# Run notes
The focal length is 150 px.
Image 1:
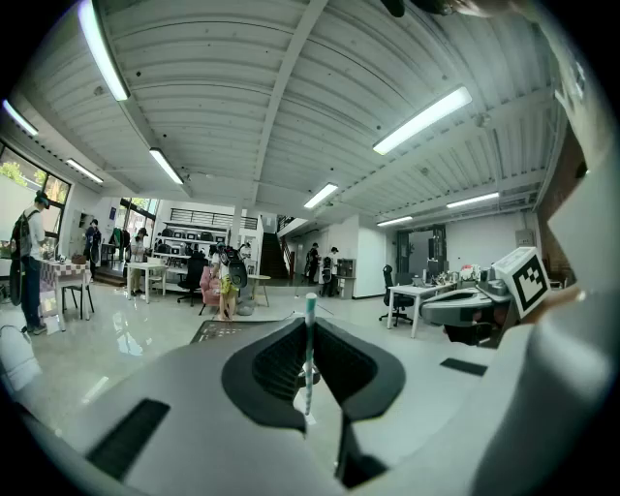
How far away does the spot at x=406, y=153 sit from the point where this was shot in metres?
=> 1.77 metres
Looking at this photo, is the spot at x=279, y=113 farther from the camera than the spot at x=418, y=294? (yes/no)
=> No
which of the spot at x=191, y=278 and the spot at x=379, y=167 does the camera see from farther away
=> The spot at x=191, y=278
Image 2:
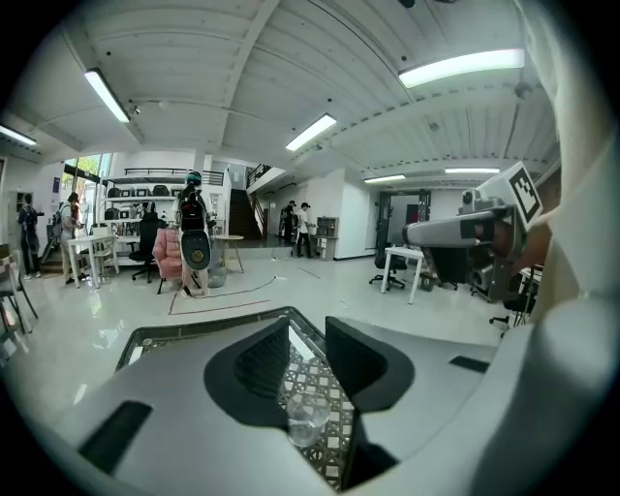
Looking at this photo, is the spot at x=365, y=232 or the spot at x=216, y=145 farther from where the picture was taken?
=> The spot at x=365, y=232
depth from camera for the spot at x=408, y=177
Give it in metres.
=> 3.56 metres
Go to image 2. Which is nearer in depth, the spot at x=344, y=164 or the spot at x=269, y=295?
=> The spot at x=269, y=295
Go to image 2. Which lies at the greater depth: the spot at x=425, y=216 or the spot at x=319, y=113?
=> The spot at x=425, y=216
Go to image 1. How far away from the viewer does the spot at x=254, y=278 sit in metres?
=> 3.04 metres
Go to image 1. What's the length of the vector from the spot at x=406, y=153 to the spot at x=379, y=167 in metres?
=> 0.54 metres
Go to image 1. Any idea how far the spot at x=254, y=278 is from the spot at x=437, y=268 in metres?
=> 4.38 metres
